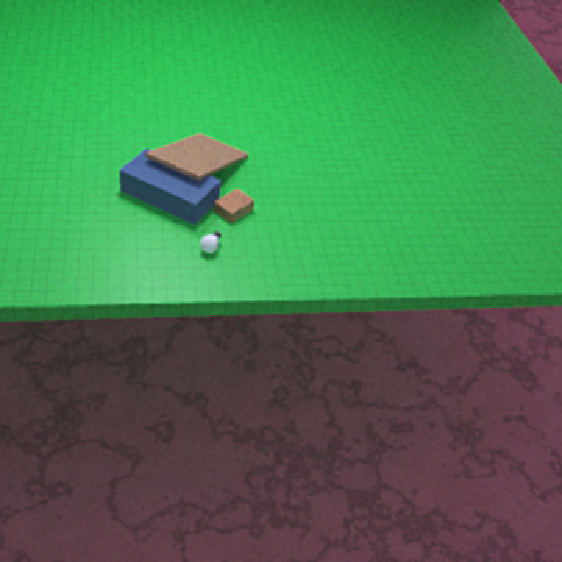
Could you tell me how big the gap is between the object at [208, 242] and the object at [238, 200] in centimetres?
4.4
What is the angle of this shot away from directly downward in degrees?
45
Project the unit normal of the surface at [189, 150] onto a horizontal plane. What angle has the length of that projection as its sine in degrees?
18
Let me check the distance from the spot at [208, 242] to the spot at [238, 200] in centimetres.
11.3
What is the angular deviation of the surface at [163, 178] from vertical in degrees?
89
